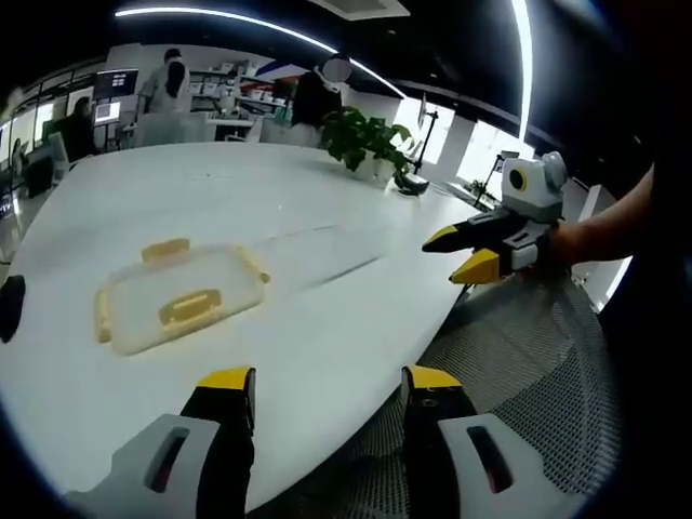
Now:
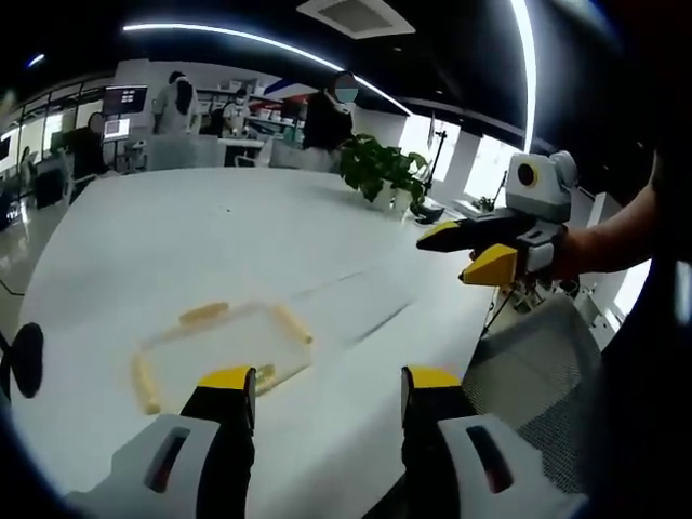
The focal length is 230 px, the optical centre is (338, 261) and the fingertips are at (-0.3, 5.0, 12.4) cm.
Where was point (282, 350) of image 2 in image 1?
[237, 287]
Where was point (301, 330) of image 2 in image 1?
[257, 268]
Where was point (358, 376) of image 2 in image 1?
[313, 317]
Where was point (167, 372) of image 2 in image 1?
[126, 303]
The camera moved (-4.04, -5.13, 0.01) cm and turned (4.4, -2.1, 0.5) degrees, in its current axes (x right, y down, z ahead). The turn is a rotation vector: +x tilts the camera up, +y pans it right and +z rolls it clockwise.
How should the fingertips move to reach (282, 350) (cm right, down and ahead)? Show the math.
Match in image 1: (237, 287)
Lens distortion: too large to triangulate
Depth ≈ 23.6 cm
Right of the camera ≈ -6.1 cm
Down from the camera ≈ 9.9 cm
From the fingertips = (right, down, depth) − fingertips = (-6.1, 9.9, 23.6) − (-0.3, 5.0, 12.4) = (-5.8, 4.9, 11.2) cm
Between the fingers? no
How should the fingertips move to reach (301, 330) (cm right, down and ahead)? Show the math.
Match in image 1: (257, 268)
Lens distortion: small
Corrected for the turn = (257, 268) rotated by (-4.4, 2.1, -0.5) degrees = (266, 286)
Parallax in y = 286 − 330 = -44 px
Pixels from centre = 286 − 261 = 25 px
Depth = (focal length × move down − pixels from centre × move ahead) ÷ parallax = (230 × (-5.13) − 25 × 0.01) ÷ (-44) = (-1179.9 − 0.25) ÷ (-44) = -1180.15 ÷ (-44) = 26.8 cm
Right of the camera ≈ -4.5 cm
Down from the camera ≈ 8.3 cm
From the fingertips = (right, down, depth) − fingertips = (-4.5, 8.3, 26.8) − (-0.3, 5.0, 12.4) = (-4.2, 3.3, 14.4) cm
Between the fingers? no
